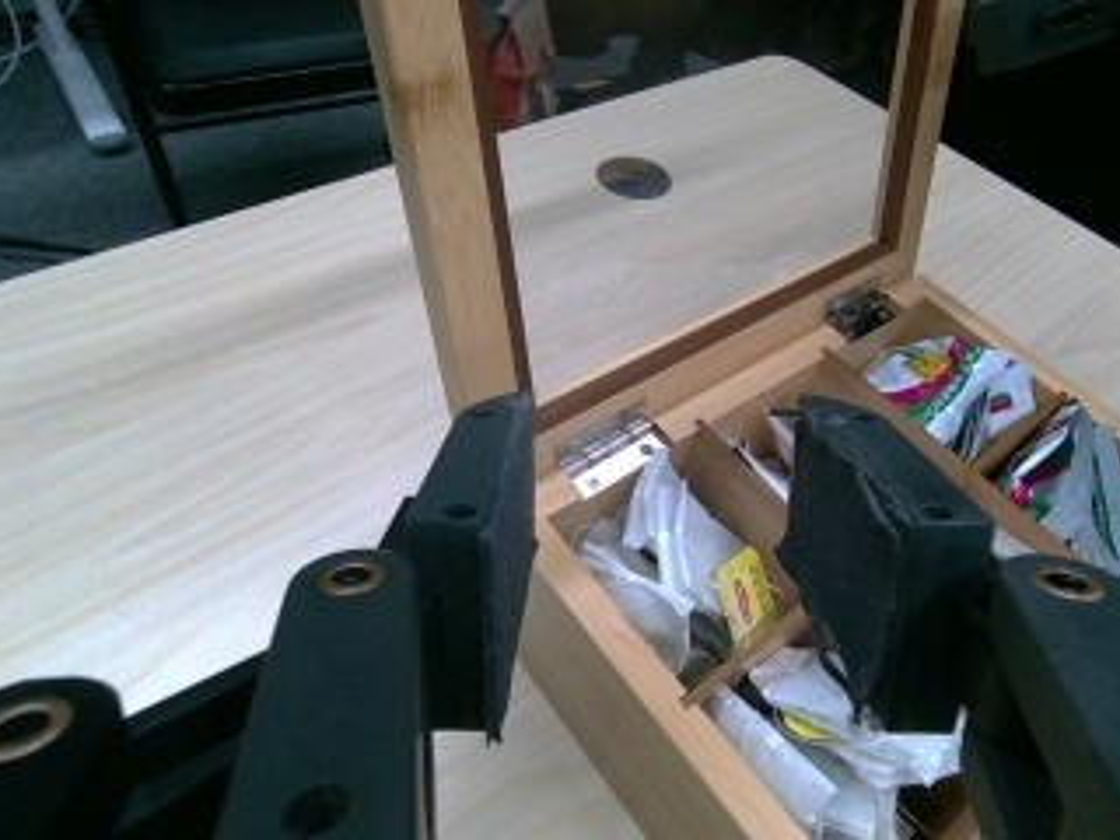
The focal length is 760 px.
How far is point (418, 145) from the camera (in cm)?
17.3
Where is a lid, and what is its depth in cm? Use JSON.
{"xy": [645, 229], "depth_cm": 25.3}
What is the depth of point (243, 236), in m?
0.41
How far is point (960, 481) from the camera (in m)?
0.27
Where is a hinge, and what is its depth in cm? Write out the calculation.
Position in the image: (621, 442)
Edge pixels: (595, 423), (626, 474)
Apparent span = √((626 − 595)² + (474 − 423)²) = 60 px
Actual span ≈ 2.0 cm
Distance = focal length × actual span / apparent span = 760 × 2.0 / 60 = 25.3 cm
